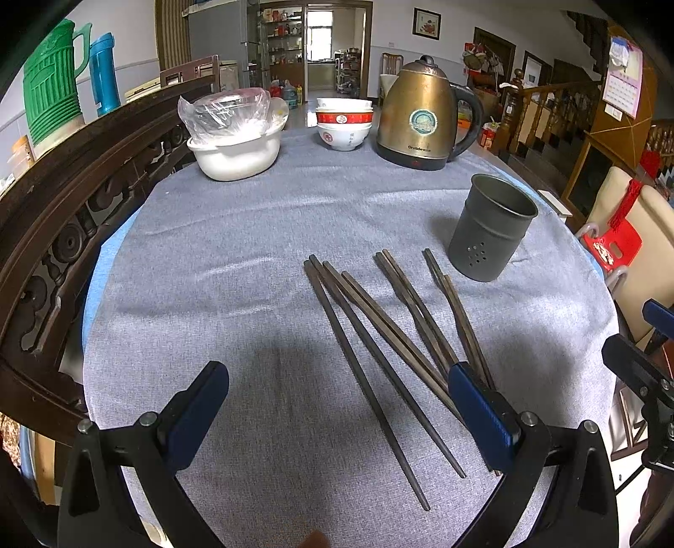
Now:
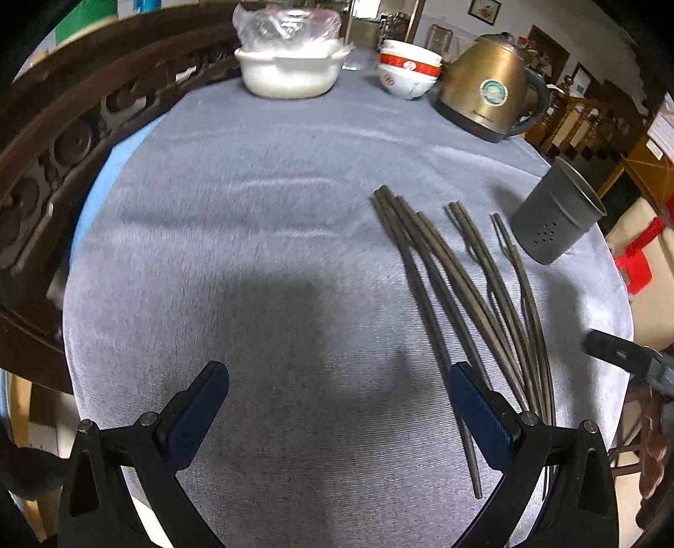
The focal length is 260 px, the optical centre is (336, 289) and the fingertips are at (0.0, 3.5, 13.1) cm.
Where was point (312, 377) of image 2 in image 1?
[264, 419]
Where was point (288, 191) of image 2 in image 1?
[238, 274]
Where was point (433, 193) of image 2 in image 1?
[365, 246]
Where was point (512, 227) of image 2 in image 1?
[449, 256]
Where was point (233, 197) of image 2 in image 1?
[198, 286]
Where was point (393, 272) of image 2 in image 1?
[322, 330]
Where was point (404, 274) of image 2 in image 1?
[331, 329]
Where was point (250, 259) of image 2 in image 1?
[213, 337]
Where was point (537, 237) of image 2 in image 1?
[471, 259]
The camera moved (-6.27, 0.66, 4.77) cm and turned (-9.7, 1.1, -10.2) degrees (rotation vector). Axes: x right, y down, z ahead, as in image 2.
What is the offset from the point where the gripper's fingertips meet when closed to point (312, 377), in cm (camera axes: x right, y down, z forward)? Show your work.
In image 1: (264, 419)
Lens distortion: too large to triangulate
Depth ~ 14.8 cm
Right of the camera ~ -1.4 cm
Down from the camera ~ 5.3 cm
From the fingertips = (right, down, depth) - fingertips = (-1.4, 5.3, 14.8) - (0.0, 3.5, 13.1) = (-1.4, 1.8, 1.7) cm
Between the fingers? no
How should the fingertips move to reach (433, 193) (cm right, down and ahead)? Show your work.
In image 1: (365, 246)
Lens distortion: too large to triangulate
Depth ~ 24.6 cm
Right of the camera ~ 10.2 cm
Down from the camera ~ -10.1 cm
From the fingertips = (right, down, depth) - fingertips = (10.2, -10.1, 24.6) - (0.0, 3.5, 13.1) = (10.2, -13.6, 11.5) cm
Between the fingers? no
